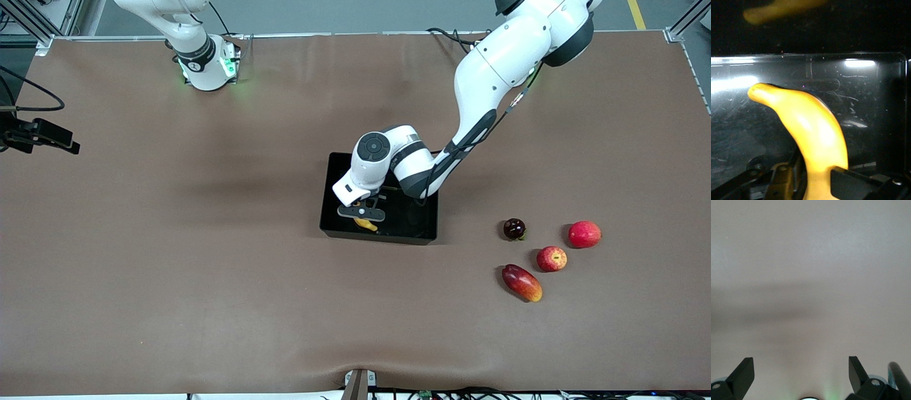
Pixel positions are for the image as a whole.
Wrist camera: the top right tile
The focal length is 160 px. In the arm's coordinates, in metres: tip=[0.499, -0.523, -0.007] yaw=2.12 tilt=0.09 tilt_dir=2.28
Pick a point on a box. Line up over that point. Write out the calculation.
Box: at (881, 104)
Where the gripper would land: (818, 162)
Error right in the picture ≈ 0.065 m
Error up in the picture ≈ 0.059 m
Picture right, in the arm's axes = (cos(yaw), sin(yaw)) = (cos(2.12), sin(2.12)) = (-0.522, 0.853)
Picture up, in the arm's axes = (-sin(yaw), cos(yaw)) = (-0.853, -0.522)
Move = error right × picture right + error up × picture up = 0.065 × (-0.522, 0.853) + 0.059 × (-0.853, -0.522) = (-0.084, 0.025) m
Goal = tip + move = (0.499, -0.523) + (-0.084, 0.025) = (0.415, -0.498) m
Distance to move = √((-0.084)² + 0.025²) = 0.088 m
Lined up before moving (within 0.02 m)? 0.088 ≥ 0.02, so no
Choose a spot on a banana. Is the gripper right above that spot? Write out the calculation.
Banana: at (812, 137)
Where the gripper would land: (818, 162)
Error right in the picture ≈ -0.005 m
Error up in the picture ≈ 0.040 m
Picture right, in the arm's axes = (cos(yaw), sin(yaw)) = (cos(2.12), sin(2.12)) = (-0.522, 0.853)
Picture up, in the arm's axes = (-sin(yaw), cos(yaw)) = (-0.853, -0.522)
Move = error right × picture right + error up × picture up = -0.005 × (-0.522, 0.853) + 0.040 × (-0.853, -0.522) = (-0.032, -0.025) m
Goal = tip + move = (0.499, -0.523) + (-0.032, -0.025) = (0.467, -0.548) m
Distance to move = √((-0.032)² + (-0.025)²) = 0.041 m
Lined up (within 0.02 m)? 0.041 ≥ 0.02, so no
